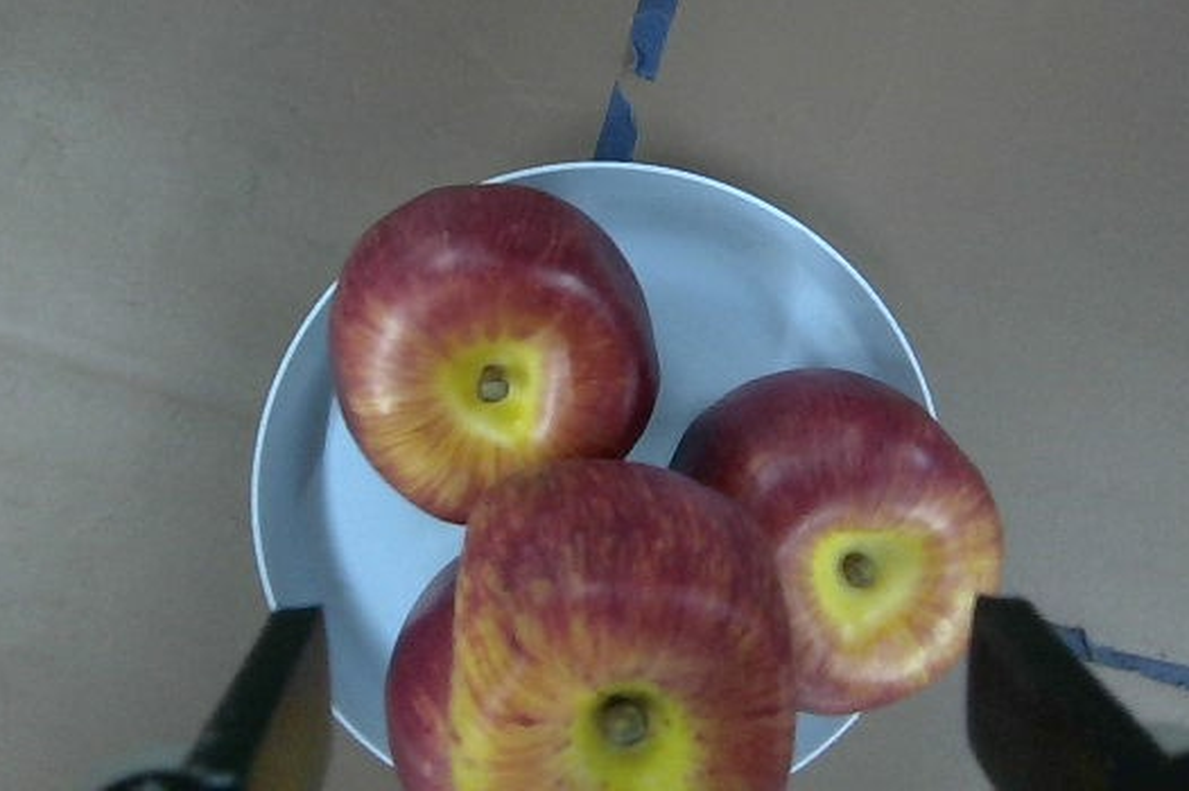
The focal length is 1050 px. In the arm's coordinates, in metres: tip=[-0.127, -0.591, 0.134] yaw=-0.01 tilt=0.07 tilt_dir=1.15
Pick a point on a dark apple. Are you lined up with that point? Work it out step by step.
Dark apple: pixel (613, 609)
Going straight down, the gripper lands at: (640, 616)
Error right in the picture: about -0.004 m
Error up in the picture: about 0.001 m
Picture right, in the arm's axes = (cos(yaw), sin(yaw)) = (cos(-0.01), sin(-0.01)) = (1.000, -0.010)
Picture up, in the arm's axes = (-sin(yaw), cos(yaw)) = (0.010, 1.000)
Move = error right * picture right + error up * picture up = -0.004 * (1.000, -0.010) + 0.001 * (0.010, 1.000) = (-0.004, 0.001) m
Goal = tip + move = (-0.127, -0.591) + (-0.004, 0.001) = (-0.131, -0.590) m
Length of the move = sqrt((-0.004)^2 + 0.001^2) = 0.004 m
Lined up (within 0.02 m)? 0.004 < 0.02, so yes
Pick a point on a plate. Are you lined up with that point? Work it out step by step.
Plate: pixel (753, 294)
Going straight down, the gripper lands at: (640, 616)
Error right in the picture: about 0.043 m
Error up in the picture: about 0.039 m
Picture right, in the arm's axes = (cos(yaw), sin(yaw)) = (cos(-0.01), sin(-0.01)) = (1.000, -0.010)
Picture up, in the arm's axes = (-sin(yaw), cos(yaw)) = (0.010, 1.000)
Move = error right * picture right + error up * picture up = 0.043 * (1.000, -0.010) + 0.039 * (0.010, 1.000) = (0.043, 0.039) m
Goal = tip + move = (-0.127, -0.591) + (0.043, 0.039) = (-0.084, -0.552) m
Length of the move = sqrt(0.043^2 + 0.039^2) = 0.058 m
Lined up (within 0.02 m)? 0.058 >= 0.02, so no
